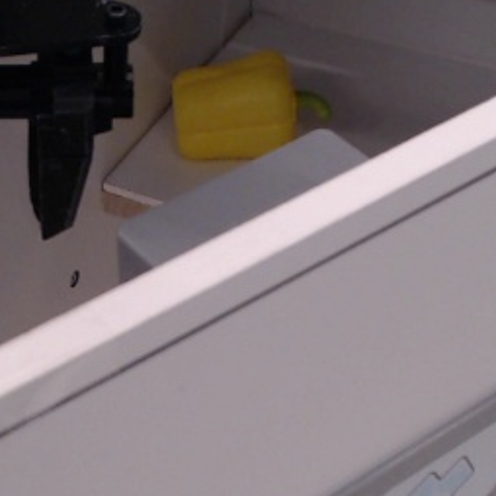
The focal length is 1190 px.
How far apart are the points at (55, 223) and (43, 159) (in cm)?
2.7
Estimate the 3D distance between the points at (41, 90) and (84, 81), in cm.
1.2
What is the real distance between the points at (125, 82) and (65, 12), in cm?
2.4
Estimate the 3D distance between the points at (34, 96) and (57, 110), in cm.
1.1
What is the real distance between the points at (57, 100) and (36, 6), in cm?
2.3
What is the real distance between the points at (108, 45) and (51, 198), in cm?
4.9
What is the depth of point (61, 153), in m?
0.310
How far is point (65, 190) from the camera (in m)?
0.323
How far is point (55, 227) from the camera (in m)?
0.337
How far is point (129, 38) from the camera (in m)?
0.292
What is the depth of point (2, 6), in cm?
29.5
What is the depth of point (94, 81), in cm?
30.8
